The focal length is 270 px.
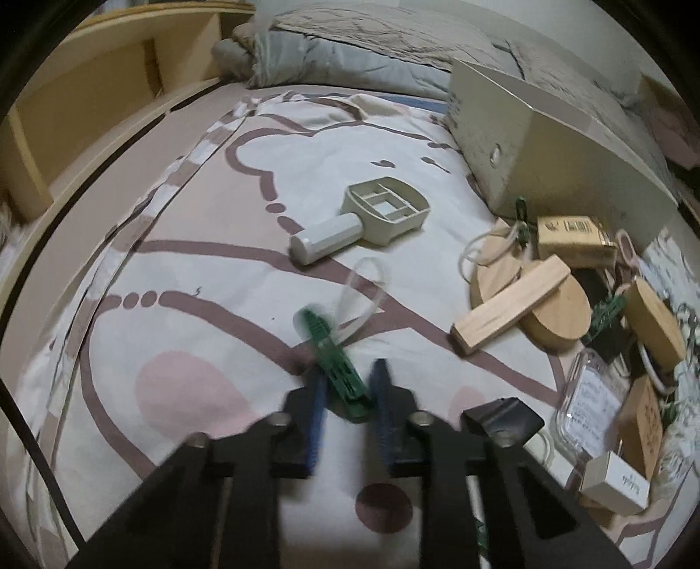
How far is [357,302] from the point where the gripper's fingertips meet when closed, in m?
0.038

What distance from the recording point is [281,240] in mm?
164

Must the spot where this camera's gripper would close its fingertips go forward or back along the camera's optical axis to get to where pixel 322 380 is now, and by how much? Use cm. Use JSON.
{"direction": "back", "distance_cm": 2.3}

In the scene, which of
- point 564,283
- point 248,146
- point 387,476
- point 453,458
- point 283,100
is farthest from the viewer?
point 283,100

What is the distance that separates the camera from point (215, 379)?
107 millimetres

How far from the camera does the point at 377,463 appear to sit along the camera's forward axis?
0.098 meters

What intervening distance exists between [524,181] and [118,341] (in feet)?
1.033

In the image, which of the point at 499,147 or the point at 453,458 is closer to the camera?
the point at 453,458

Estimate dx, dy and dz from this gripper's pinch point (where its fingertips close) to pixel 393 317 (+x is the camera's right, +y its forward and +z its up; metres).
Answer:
(0.025, 0.014, 0.025)

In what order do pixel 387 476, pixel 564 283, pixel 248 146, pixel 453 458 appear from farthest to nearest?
pixel 248 146, pixel 564 283, pixel 387 476, pixel 453 458

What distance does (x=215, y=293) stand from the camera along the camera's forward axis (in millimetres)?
132

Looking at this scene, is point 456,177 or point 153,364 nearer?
point 153,364

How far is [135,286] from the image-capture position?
12.4cm

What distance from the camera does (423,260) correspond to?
174 millimetres

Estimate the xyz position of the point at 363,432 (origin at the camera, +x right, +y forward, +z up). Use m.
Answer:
(0.007, 0.106, -0.057)

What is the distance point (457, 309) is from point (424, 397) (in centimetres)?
6.1

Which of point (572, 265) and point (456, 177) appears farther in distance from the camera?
point (456, 177)

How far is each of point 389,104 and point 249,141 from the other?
226mm

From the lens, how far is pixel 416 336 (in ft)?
0.457

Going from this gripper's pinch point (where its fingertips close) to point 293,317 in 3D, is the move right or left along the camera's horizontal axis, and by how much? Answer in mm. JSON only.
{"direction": "left", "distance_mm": 27}

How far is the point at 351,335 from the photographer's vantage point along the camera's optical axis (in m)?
0.135

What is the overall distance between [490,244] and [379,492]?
0.551 feet

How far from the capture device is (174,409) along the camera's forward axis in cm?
9.5

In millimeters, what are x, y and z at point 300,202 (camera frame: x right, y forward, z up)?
(-35, 191, 73)

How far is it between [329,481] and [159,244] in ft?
0.560

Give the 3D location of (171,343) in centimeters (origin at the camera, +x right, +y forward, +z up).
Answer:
(-8.7, 11.1, -2.1)

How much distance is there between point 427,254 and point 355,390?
0.111m
